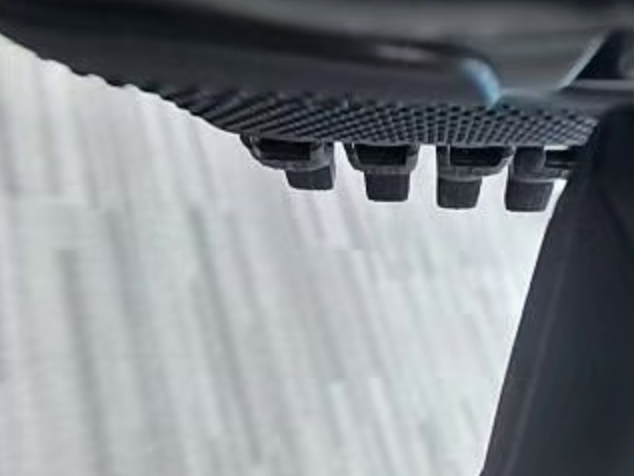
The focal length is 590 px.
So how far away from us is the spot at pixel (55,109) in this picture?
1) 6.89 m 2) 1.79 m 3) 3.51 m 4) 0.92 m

4

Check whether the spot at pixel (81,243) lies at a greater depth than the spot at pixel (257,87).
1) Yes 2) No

1

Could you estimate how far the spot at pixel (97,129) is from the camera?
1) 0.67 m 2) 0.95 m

2

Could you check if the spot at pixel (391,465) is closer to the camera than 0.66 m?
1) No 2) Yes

1

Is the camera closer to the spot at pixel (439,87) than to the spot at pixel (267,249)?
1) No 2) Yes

2

